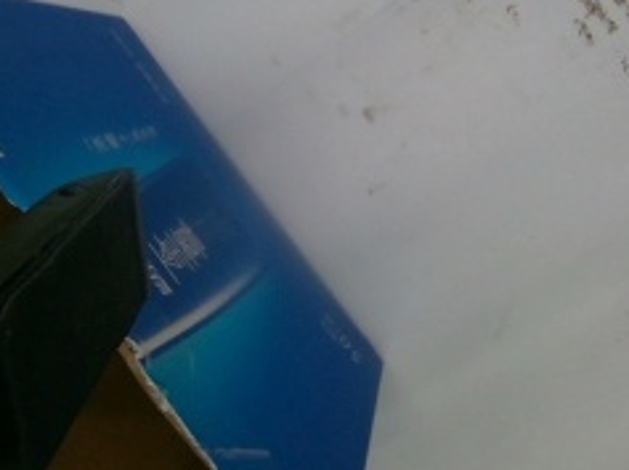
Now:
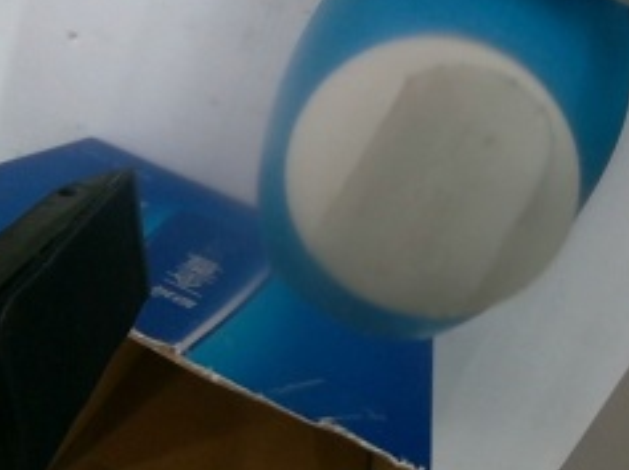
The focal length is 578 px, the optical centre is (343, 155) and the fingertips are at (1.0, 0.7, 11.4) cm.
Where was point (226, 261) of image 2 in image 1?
[215, 247]
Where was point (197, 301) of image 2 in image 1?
[174, 288]
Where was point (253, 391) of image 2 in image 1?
[199, 443]
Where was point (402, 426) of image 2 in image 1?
out of view
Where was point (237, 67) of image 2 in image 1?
[320, 43]
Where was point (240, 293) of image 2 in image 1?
[219, 294]
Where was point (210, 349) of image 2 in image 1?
[171, 364]
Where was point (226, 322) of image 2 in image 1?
[196, 330]
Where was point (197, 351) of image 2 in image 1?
[157, 363]
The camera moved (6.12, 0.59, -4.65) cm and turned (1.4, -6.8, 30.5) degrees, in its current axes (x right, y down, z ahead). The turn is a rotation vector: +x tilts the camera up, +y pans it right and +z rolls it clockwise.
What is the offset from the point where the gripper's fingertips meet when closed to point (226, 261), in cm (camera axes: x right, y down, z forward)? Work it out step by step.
Match in image 1: (215, 247)
Lens distortion: small
Without the rotation = (215, 247) rotated by (-1.4, 6.8, -30.5) degrees = (349, 294)
Parallax in x = 349 - 226 = 123 px
Pixels from centre = 349 - 343 = 6 px
Depth = (focal length * move right - pixels from centre * move ahead) / parallax = (578 * 6.12 - 6 * (-4.65)) / 123 = (3537.36 - (-27.9)) / 123 = 3565.26 / 123 = 29.0 cm
Right of the camera = (x - centre x) * depth / focal length = (226 - 343) * 29.0 / 578 = -5.9 cm
Down from the camera = (y - centre y) * depth / focal length = (261 - 155) * 29.0 / 578 = 5.3 cm
From the fingertips = (right, down, depth) - fingertips = (-5.9, 5.3, 29.0) - (1.0, 0.7, 11.4) = (-6.9, 4.6, 17.6) cm
Between the fingers? no
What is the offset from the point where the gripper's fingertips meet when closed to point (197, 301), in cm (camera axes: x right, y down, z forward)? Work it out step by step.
Match in image 1: (174, 288)
Lens distortion: small
Without the rotation = (174, 288) rotated by (-1.4, 6.8, -30.5) degrees = (335, 349)
Parallax in x = 335 - 197 = 138 px
Pixels from centre = 335 - 343 = -8 px
Depth = (focal length * move right - pixels from centre * move ahead) / parallax = (578 * 6.12 - (-8) * (-4.65)) / 138 = (3537.36 - 37.2) / 138 = 3500.16 / 138 = 25.4 cm
Right of the camera = (x - centre x) * depth / focal length = (197 - 343) * 25.4 / 578 = -6.4 cm
Down from the camera = (y - centre y) * depth / focal length = (301 - 155) * 25.4 / 578 = 6.4 cm
From the fingertips = (right, down, depth) - fingertips = (-6.4, 6.4, 25.4) - (1.0, 0.7, 11.4) = (-7.4, 5.7, 14.0) cm
Between the fingers? no
